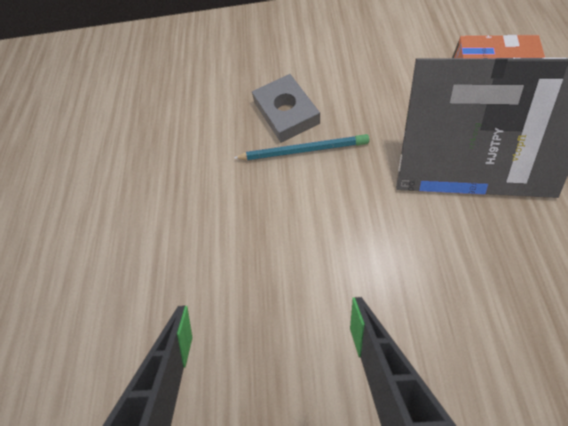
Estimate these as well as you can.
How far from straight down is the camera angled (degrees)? About 26°
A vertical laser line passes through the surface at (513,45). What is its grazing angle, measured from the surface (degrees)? About 90°
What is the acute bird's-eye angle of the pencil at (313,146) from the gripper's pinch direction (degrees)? About 2°
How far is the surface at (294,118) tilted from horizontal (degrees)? About 1°
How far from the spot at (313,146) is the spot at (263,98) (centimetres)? About 7 centimetres
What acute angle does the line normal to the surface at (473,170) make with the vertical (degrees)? About 55°
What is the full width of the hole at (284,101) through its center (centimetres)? About 2 centimetres
